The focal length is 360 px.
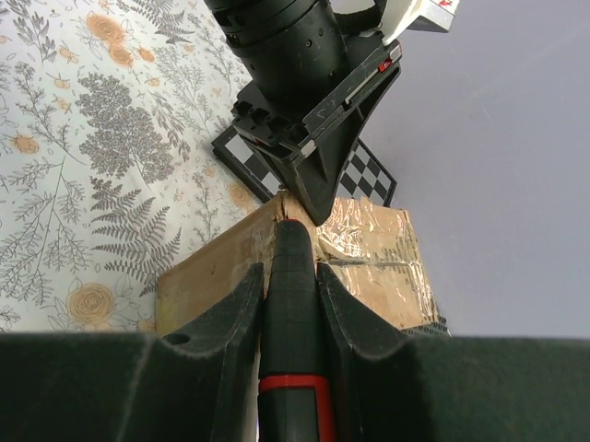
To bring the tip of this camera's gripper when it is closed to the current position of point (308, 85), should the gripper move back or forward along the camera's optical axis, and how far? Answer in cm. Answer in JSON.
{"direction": "forward", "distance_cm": 5.0}

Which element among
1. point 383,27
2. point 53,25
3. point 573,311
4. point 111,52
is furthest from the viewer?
point 573,311

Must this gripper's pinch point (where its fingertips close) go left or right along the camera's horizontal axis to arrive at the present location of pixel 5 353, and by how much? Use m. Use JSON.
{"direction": "left", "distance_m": 0.025}

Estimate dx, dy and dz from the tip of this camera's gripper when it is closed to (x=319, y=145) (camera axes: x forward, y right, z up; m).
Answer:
(0.072, 0.016, 0.067)

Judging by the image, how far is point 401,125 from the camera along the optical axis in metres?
0.753

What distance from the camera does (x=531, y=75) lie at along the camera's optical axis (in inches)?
23.14

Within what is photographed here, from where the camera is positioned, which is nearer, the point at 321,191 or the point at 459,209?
the point at 321,191

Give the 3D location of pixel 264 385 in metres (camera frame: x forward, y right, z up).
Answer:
(0.090, -0.008, -0.040)

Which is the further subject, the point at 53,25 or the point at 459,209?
the point at 459,209

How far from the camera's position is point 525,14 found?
22.81 inches

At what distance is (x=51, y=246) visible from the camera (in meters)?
0.341

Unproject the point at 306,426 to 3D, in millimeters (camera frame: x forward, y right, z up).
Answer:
(81, 2, -45)

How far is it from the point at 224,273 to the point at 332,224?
0.092 meters

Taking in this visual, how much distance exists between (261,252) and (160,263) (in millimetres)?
201

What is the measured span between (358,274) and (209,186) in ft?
0.927

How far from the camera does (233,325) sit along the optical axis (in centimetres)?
8.4

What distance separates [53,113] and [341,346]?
0.441 m

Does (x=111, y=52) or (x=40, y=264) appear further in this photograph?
(x=111, y=52)

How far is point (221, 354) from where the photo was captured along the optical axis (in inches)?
2.42

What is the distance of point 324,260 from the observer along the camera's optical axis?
270 mm

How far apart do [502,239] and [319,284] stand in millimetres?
656

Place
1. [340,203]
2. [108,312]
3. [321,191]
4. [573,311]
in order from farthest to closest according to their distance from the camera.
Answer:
[573,311], [108,312], [340,203], [321,191]

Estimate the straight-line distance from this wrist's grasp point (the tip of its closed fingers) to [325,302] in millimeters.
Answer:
46

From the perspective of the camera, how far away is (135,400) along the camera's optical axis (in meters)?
0.036

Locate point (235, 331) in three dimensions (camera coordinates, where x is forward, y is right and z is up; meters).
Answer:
(0.081, -0.013, -0.024)

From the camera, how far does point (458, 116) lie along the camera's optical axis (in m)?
0.675

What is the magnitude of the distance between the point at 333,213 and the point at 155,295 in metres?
0.223
